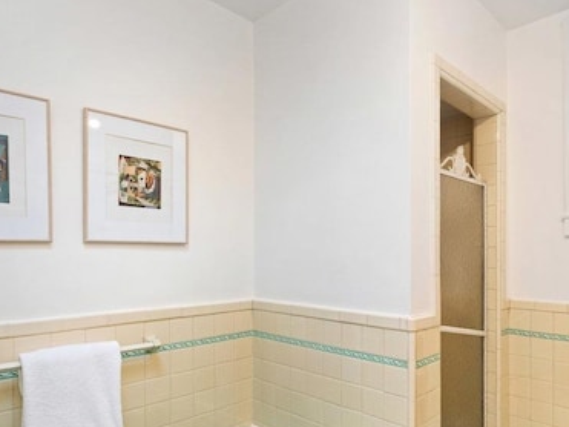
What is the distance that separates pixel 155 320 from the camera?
73.4 inches

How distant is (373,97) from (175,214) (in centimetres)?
101

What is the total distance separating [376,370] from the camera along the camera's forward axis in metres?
1.57

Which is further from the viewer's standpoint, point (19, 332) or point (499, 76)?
point (499, 76)

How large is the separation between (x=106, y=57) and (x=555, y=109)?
6.76 ft

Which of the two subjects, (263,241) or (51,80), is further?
(263,241)

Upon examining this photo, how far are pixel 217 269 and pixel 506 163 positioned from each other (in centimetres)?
161

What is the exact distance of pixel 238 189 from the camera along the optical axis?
221 centimetres

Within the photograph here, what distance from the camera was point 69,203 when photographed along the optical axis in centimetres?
175

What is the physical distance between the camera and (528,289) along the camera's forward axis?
78.4 inches

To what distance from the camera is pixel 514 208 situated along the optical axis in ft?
6.83

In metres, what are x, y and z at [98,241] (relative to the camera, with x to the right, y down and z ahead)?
(-0.72, 0.12, 1.79)

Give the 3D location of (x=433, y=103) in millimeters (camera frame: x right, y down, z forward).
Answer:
(600, -435, 1635)

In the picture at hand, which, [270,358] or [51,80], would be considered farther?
[270,358]

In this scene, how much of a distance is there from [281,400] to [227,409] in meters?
0.28

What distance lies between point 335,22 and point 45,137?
1.22 metres

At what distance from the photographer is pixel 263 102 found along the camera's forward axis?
224 cm

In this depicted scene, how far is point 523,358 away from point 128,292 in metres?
1.94

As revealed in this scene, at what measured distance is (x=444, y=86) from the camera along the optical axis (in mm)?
1801

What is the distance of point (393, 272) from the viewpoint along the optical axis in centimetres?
154

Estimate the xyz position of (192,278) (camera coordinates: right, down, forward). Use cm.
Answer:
(-41, 31, 202)
